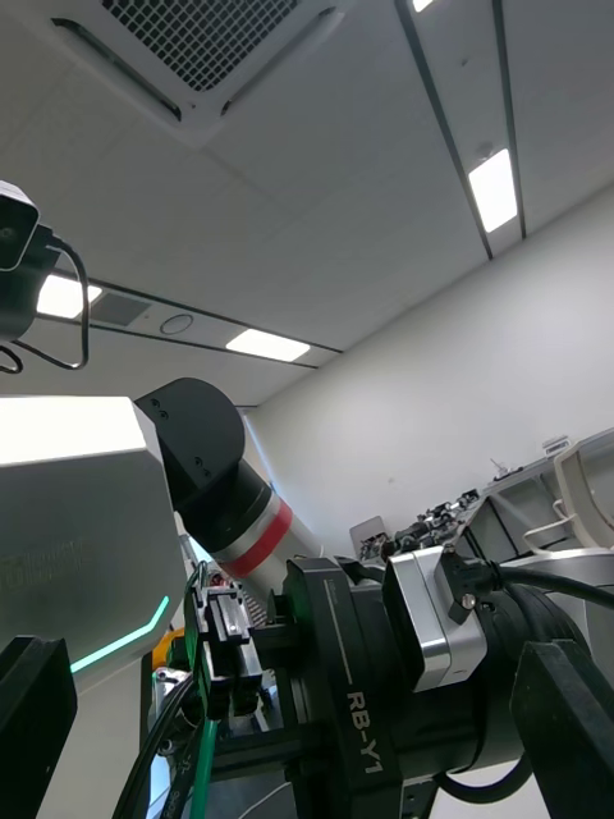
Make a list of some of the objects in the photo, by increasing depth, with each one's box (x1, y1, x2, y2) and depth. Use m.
white ceiling air conditioner: [0, 0, 354, 147], 1.718 m
rectangular ceiling light: [413, 0, 434, 13], 2.009 m
white office chair: [523, 444, 614, 554], 2.419 m
rectangular ceiling light: [37, 275, 102, 319], 2.684 m
rectangular ceiling light: [468, 148, 518, 233], 3.644 m
rectangular ceiling light: [226, 329, 310, 362], 4.345 m

